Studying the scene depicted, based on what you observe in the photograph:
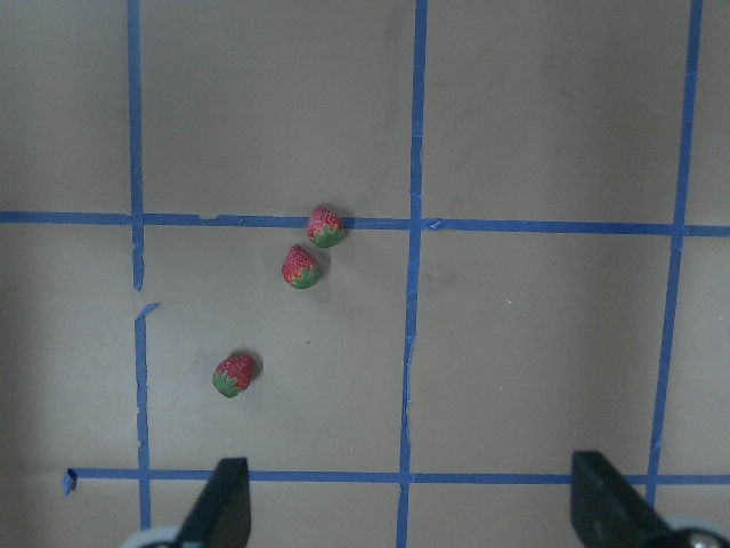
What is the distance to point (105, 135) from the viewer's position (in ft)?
1.484

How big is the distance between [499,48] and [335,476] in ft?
1.342

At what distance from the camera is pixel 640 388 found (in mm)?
491

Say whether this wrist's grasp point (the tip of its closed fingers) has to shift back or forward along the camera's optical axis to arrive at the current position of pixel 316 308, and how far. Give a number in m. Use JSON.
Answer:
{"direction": "forward", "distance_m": 0.316}

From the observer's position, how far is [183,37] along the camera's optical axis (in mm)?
443

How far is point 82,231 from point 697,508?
62.7 cm

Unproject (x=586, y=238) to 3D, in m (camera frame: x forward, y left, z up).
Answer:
(0.471, -0.196, 0.034)

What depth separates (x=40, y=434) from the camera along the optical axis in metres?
0.486

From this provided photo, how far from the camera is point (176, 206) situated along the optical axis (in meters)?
0.461

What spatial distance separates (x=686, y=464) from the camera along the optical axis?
0.502m

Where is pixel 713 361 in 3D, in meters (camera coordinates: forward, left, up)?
(0.489, -0.321, -0.079)

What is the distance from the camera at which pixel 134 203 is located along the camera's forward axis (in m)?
0.460

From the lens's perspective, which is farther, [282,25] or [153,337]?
[153,337]

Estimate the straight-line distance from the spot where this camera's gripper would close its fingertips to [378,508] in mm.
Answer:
378

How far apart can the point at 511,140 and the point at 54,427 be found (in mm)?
487

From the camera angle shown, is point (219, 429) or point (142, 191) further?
point (219, 429)

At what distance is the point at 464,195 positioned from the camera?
0.465 meters

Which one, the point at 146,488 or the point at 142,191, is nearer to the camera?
the point at 142,191

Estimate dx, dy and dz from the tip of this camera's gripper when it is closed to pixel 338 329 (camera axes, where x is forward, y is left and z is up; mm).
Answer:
(318, 38, 9)

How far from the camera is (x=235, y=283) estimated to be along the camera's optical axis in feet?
1.547

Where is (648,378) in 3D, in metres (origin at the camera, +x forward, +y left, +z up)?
(0.490, -0.261, -0.095)

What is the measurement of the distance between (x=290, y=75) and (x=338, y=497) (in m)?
0.383

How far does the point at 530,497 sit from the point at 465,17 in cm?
43.7

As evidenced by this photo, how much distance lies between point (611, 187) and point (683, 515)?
32.5cm

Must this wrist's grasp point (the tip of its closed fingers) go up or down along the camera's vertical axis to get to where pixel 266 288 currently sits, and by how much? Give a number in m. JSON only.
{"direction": "up", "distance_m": 0.047}
